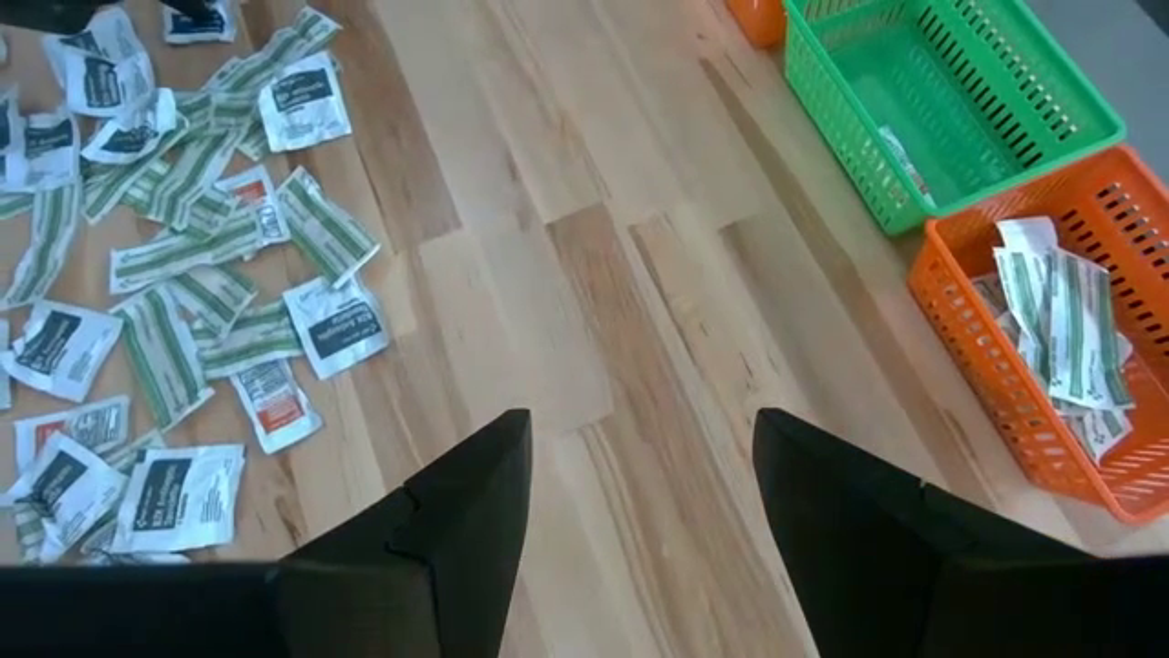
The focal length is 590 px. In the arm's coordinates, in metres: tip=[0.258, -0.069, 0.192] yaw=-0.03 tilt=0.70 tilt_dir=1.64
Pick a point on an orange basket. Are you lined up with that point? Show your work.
Orange basket: at (1058, 348)
Going straight down, the gripper lands at: (650, 498)
Gap right in the picture ≈ 0.197 m
Gap up in the picture ≈ 0.067 m
Picture right, in the arm's axes = (cos(yaw), sin(yaw)) = (cos(-0.03), sin(-0.03)) = (1.000, -0.030)
Picture up, in the arm's axes = (-sin(yaw), cos(yaw)) = (0.030, 1.000)
Move = gap right × picture right + gap up × picture up = 0.197 × (1.000, -0.030) + 0.067 × (0.030, 1.000) = (0.199, 0.061) m
New position = tip + move = (0.258, -0.069) + (0.199, 0.061) = (0.457, -0.008) m
Distance to move = √(0.199² + 0.061²) = 0.208 m
Lined up (within 0.02 m)? 0.208 ≥ 0.02, so no
